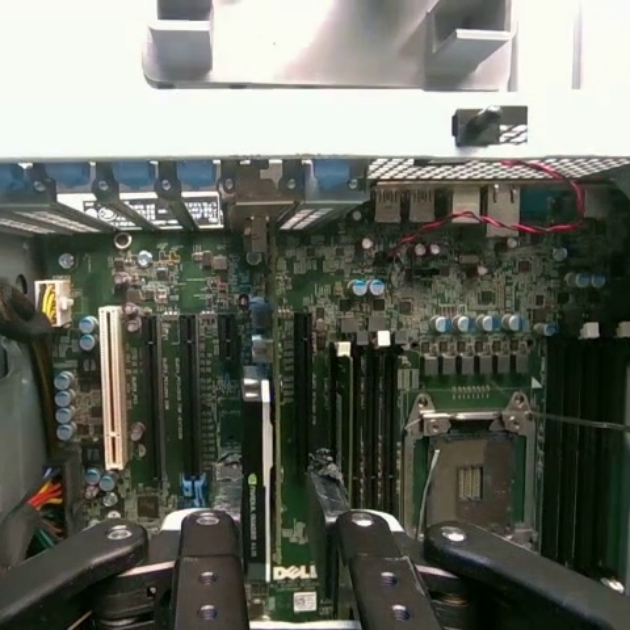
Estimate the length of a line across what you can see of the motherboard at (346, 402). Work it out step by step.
True size ~ 27.1 cm
Endpoints: (74, 445), (546, 371)
Size in pixels = sqrt((546 - 74)**2 + (445 - 371)**2) = 478 px
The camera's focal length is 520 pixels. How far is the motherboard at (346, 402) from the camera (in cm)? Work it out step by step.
Distance from the camera = focal length * true size / size in pixels = 520 * 27.1 / 478 = 29.5 cm
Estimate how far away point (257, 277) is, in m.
0.284
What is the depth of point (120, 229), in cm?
27.0
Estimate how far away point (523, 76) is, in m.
0.301
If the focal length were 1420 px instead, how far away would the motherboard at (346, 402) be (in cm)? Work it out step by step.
Distance from the camera = focal length * true size / size in pixels = 1420 * 27.1 / 478 = 80.5 cm
